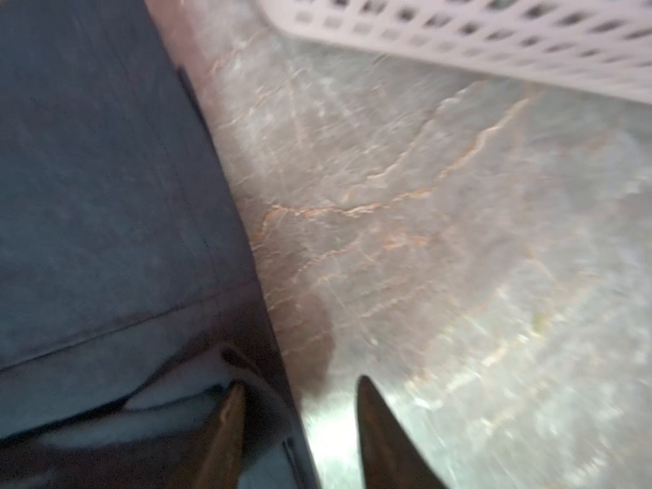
How much should the hand move up or down, in its own frame, to line up with the white perforated basket @ x=615, y=48, in inches? A rough figure will do. 4 up
Does the white perforated basket @ x=615, y=48 lie on the left-hand or right-hand side of the gripper? right
Is the pointing axis of your fingers within 1 inch of the dark cloth @ x=91, y=324? (yes/no) no
Give me the depth of the dark cloth @ x=91, y=324. Use inches. A rough figure will do. Just the number. 4
With 0.6 inches more along my pointing direction, would I still be short of the white perforated basket @ x=615, y=48? (yes/no) yes
